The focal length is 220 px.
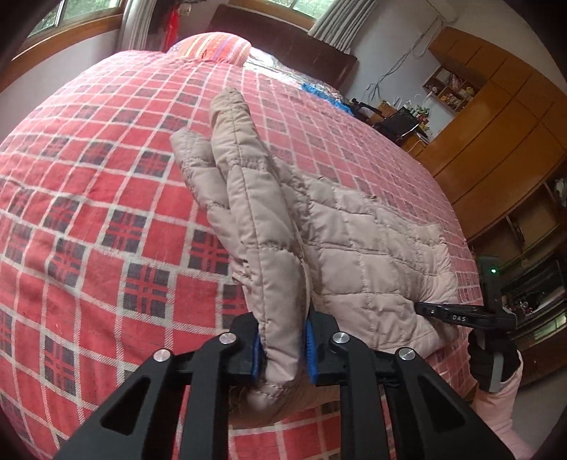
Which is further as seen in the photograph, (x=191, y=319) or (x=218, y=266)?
(x=218, y=266)

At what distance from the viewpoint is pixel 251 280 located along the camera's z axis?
99 millimetres

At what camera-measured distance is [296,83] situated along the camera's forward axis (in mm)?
1474

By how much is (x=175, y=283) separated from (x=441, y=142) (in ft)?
7.061

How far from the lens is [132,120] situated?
21.2 cm

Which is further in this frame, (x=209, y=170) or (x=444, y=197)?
(x=444, y=197)

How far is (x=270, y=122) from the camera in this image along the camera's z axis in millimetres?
344

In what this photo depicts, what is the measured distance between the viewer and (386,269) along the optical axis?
0.708 ft

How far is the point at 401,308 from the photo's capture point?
0.656 ft

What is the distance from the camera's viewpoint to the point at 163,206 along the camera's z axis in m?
0.182

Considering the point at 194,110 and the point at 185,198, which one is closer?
the point at 185,198

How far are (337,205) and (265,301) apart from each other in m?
0.175

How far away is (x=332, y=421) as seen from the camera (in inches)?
5.76

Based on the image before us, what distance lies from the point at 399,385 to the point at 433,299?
0.256m

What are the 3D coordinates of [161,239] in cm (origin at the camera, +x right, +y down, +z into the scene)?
(-10.6, 0.0, 16.8)

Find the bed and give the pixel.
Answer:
[89, 212]

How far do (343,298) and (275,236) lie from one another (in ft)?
0.359

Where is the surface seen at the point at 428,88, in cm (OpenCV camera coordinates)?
(179.0, -184.4, 169.9)
